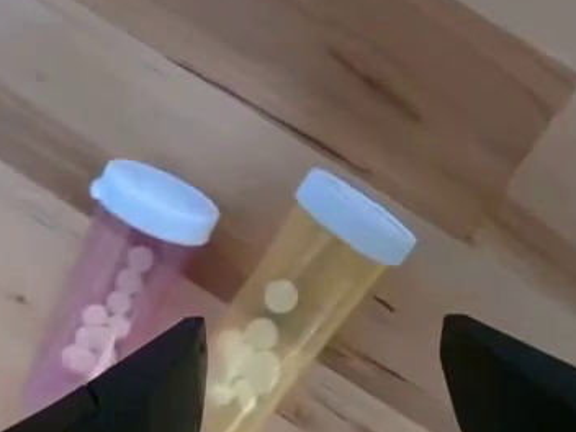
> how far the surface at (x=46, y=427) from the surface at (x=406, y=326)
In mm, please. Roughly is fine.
88 mm
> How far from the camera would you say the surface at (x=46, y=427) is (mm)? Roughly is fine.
61 mm
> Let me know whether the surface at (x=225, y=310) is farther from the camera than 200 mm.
no
